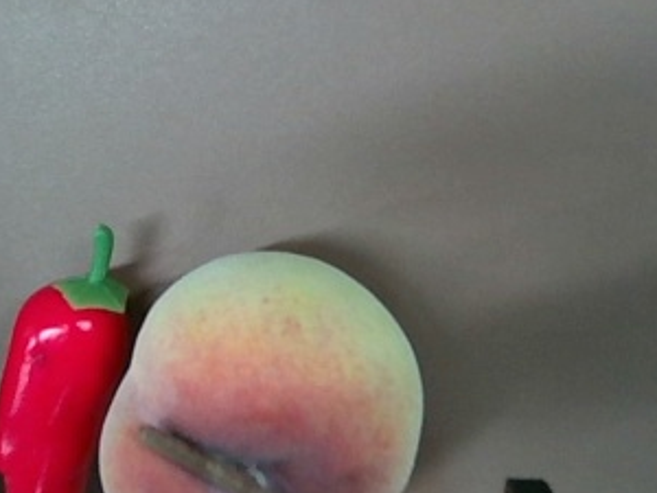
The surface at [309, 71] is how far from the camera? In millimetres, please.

Roughly 233 millimetres.

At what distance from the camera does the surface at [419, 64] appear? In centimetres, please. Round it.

I'd estimate 23 centimetres.

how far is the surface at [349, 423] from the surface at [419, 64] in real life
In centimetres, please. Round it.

About 10 centimetres.

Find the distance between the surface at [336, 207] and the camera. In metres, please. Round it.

Roughly 0.24 metres from the viewpoint.

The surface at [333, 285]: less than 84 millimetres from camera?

No.

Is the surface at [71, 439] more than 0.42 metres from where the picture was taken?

No.

